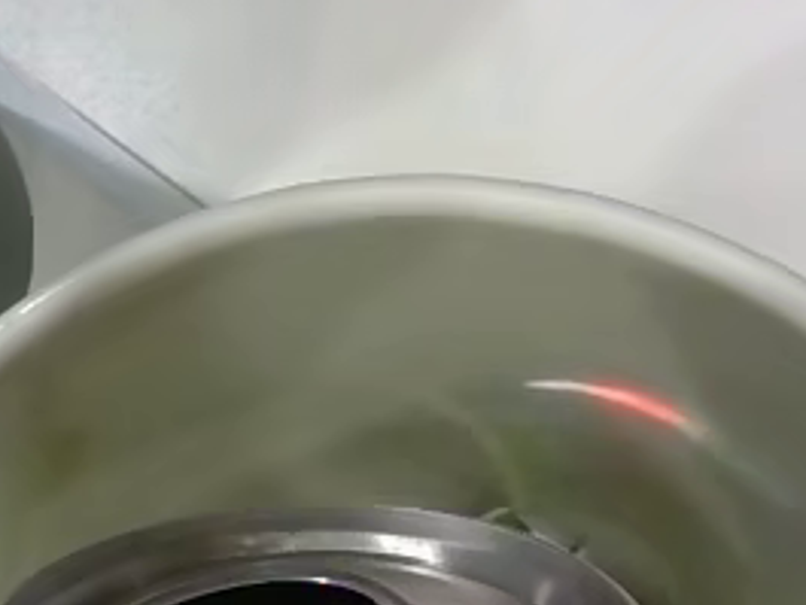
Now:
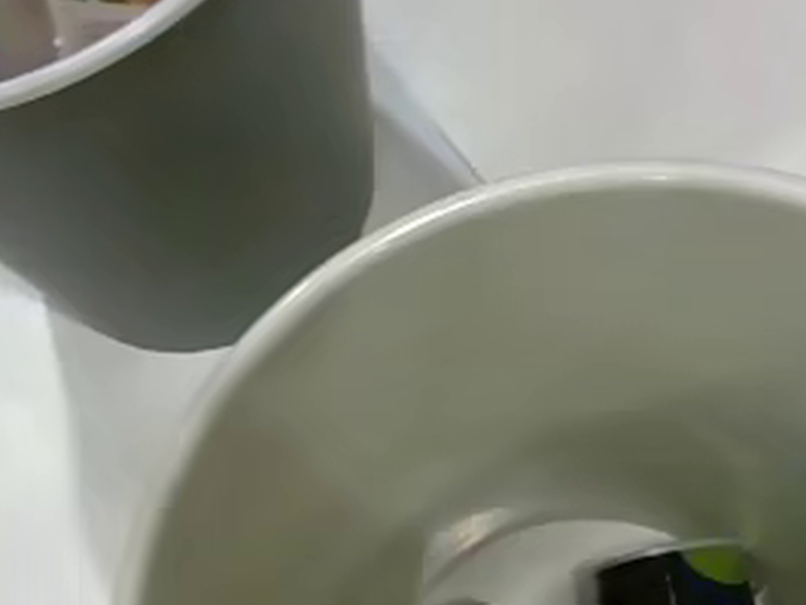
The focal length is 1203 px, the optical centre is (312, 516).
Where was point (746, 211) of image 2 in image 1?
[366, 226]
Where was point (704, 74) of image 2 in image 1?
out of view
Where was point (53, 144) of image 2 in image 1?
out of view
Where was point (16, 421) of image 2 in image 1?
out of view
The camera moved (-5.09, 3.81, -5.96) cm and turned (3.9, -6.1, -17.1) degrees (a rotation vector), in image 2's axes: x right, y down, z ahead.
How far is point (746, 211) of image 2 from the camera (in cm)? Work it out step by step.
Same point in image 1: (366, 226)
Lens distortion: small
With the camera's turn undone = (366, 226) rotated by (-3.9, 6.1, 17.1) degrees = (563, 354)
Parallax in x = 563 − 746 = -183 px
Pixels from centre = 563 − 312 = 251 px
Depth = (focal length × move right − pixels from centre × move ahead) ÷ parallax = (1203 × (-5.09) − 251 × (-5.96)) ÷ (-183) = (-6123.27 − (-1495.96)) ÷ (-183) = -4627.31 ÷ (-183) = 25.3 cm
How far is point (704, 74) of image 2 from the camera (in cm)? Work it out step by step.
Same point in image 1: out of view, so can't triangulate
Depth ≈ 50.5 cm
